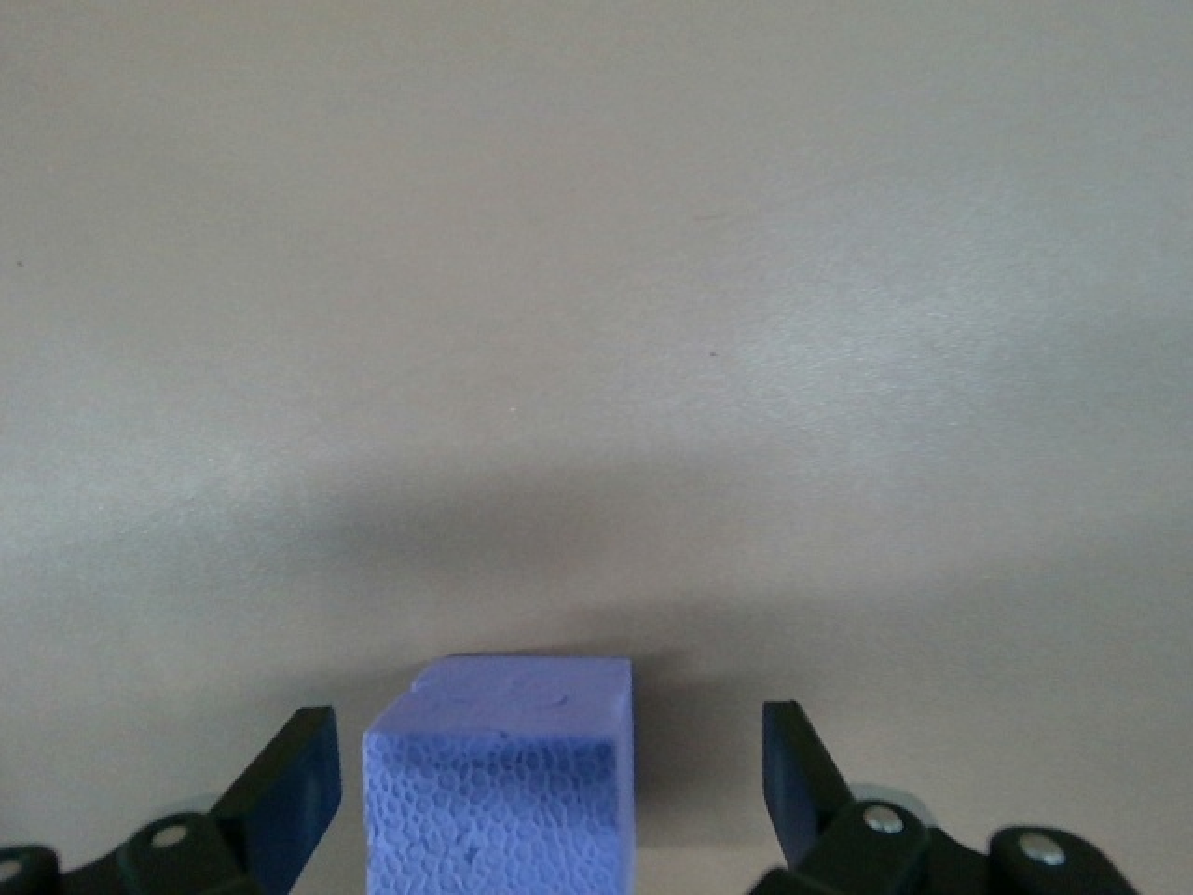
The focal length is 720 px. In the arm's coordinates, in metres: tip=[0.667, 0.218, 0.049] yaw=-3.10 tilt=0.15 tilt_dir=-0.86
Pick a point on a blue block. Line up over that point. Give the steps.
Blue block: at (498, 769)
Going straight down, the gripper lands at: (553, 713)
Error right in the picture ≈ -0.009 m
Error up in the picture ≈ -0.007 m
Picture right, in the arm's axes = (cos(yaw), sin(yaw)) = (cos(-3.10), sin(-3.10)) = (-0.999, -0.042)
Picture up, in the arm's axes = (-sin(yaw), cos(yaw)) = (0.042, -0.999)
Move = error right × picture right + error up × picture up = -0.009 × (-0.999, -0.042) + (-0.007) × (0.042, -0.999) = (0.009, 0.007) m
New position = tip + move = (0.667, 0.218) + (0.009, 0.007) = (0.676, 0.225) m
Length of the move = √(0.009² + 0.007²) = 0.011 m
Lined up to begin with (within 0.02 m)? 0.011 < 0.02, so yes
